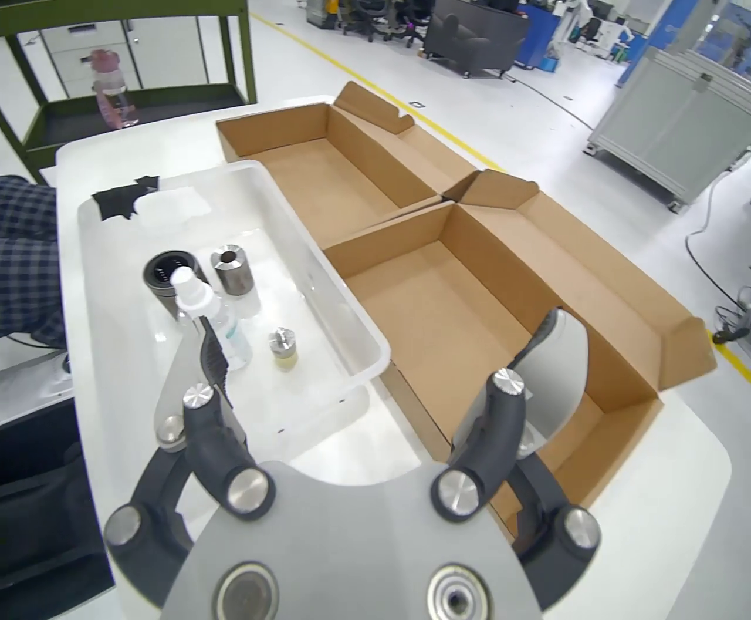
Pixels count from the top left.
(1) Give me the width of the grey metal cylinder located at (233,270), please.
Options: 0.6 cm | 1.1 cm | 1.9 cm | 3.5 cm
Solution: 3.5 cm
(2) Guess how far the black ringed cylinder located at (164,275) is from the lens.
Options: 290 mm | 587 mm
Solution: 290 mm
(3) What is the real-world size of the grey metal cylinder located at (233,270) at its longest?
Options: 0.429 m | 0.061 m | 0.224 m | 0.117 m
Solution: 0.061 m
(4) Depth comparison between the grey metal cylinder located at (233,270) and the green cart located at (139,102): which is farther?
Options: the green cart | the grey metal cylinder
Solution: the green cart
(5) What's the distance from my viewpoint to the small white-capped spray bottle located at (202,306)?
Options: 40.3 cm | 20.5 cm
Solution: 20.5 cm
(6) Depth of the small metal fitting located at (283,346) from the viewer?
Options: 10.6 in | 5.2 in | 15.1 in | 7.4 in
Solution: 10.6 in
